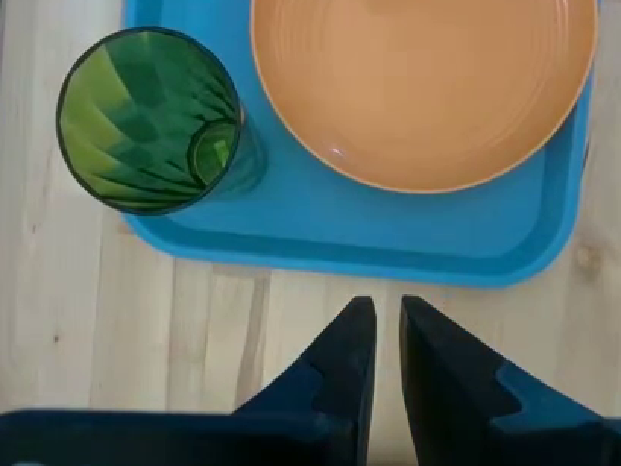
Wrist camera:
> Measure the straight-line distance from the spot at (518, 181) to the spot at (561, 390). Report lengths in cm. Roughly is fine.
The real-world distance between the spot at (518, 181) and the spot at (561, 390) is approximately 17 centimetres.
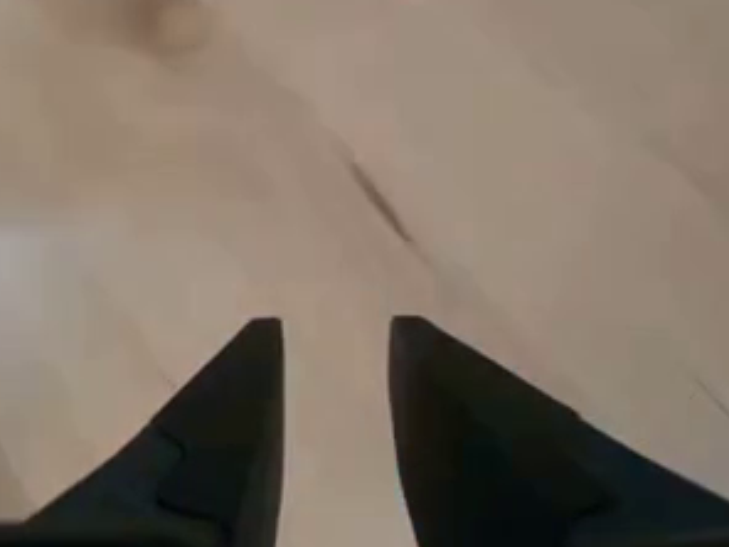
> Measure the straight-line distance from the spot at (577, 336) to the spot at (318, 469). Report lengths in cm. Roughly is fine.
The real-world distance between the spot at (577, 336) and the spot at (318, 469) is approximately 8 centimetres.
